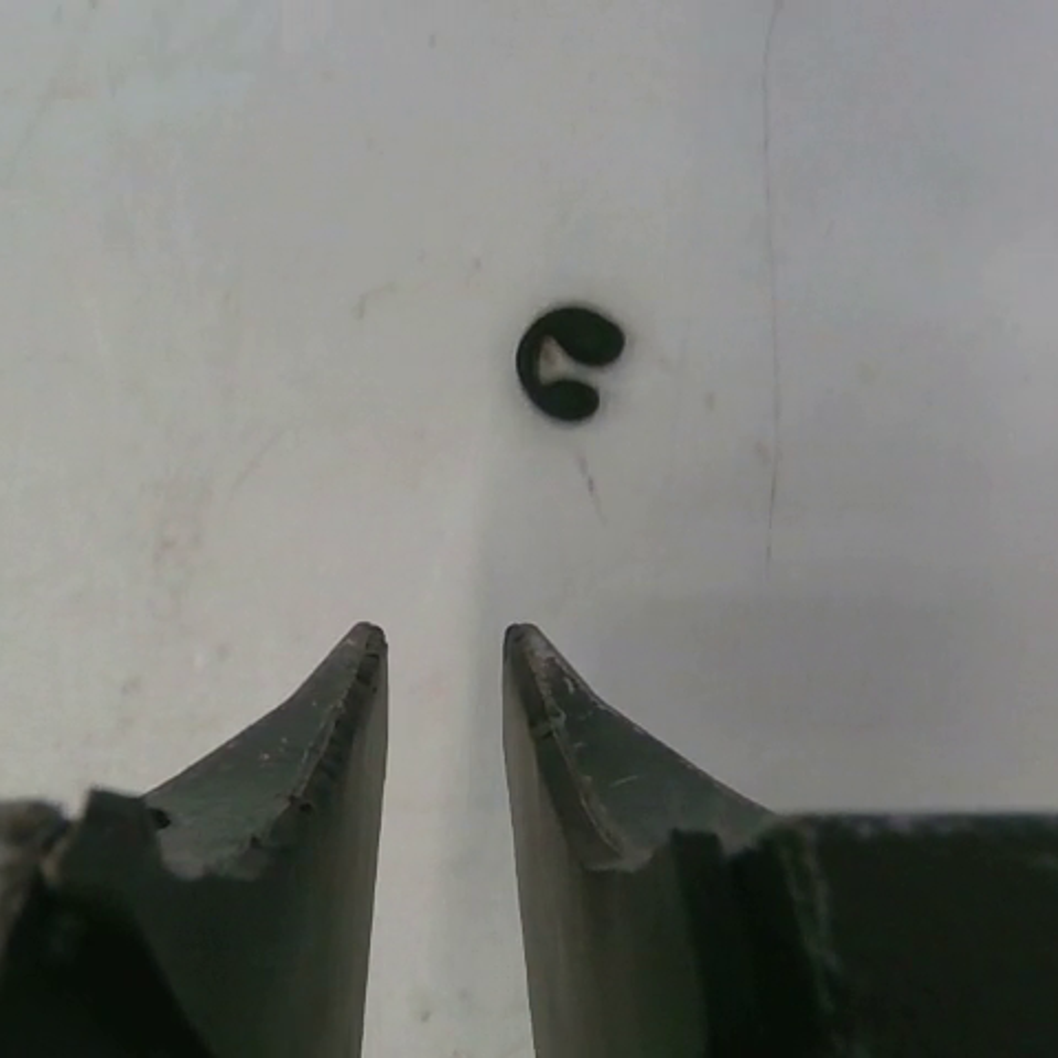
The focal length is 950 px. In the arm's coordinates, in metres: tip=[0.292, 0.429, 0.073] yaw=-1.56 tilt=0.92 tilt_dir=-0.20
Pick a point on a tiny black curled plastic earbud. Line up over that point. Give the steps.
Tiny black curled plastic earbud: at (569, 325)
Spot straight below the gripper: (367, 614)
Gap right in the picture ~ 0.048 m
Gap up in the picture ~ 0.066 m
Picture right, in the arm's axes = (cos(yaw), sin(yaw)) = (cos(-1.56), sin(-1.56)) = (0.011, -1.000)
Picture up, in the arm's axes = (-sin(yaw), cos(yaw)) = (1.000, 0.011)
Move = gap right * picture right + gap up * picture up = 0.048 * (0.011, -1.000) + 0.066 * (1.000, 0.011) = (0.067, -0.047) m
Target = tip + move = (0.292, 0.429) + (0.067, -0.047) = (0.359, 0.382) m
Length of the move = sqrt(0.067**2 + (-0.047)**2) = 0.082 m
Lined up to begin with (within 0.02 m)? 0.082 >= 0.02, so no
